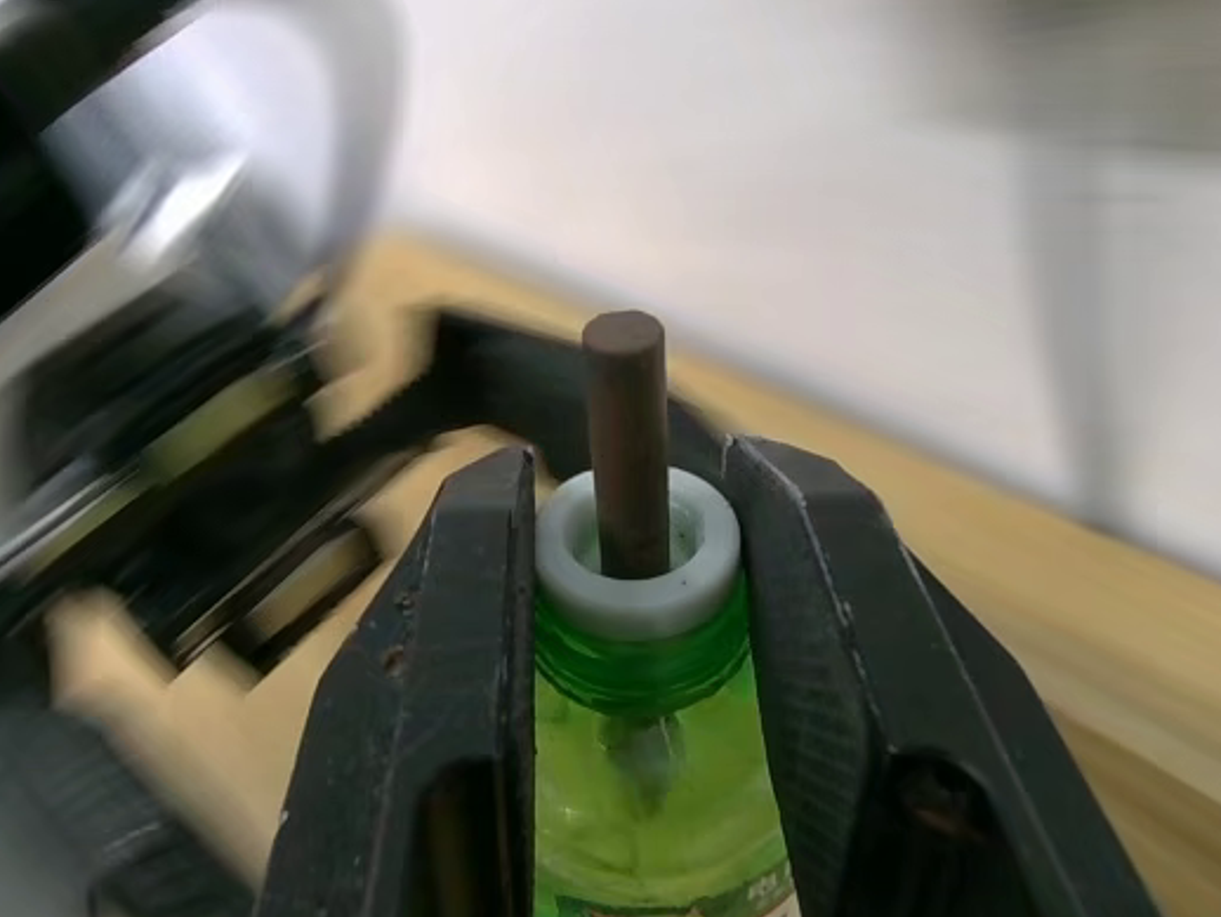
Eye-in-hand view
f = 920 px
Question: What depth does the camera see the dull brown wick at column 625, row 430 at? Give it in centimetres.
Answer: 8.0

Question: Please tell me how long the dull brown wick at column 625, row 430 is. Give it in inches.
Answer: 1.0

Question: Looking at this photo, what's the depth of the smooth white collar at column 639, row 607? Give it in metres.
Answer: 0.083

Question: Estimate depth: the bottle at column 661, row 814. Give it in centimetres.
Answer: 9.2

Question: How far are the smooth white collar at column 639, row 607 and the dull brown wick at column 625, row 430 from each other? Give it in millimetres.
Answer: 16

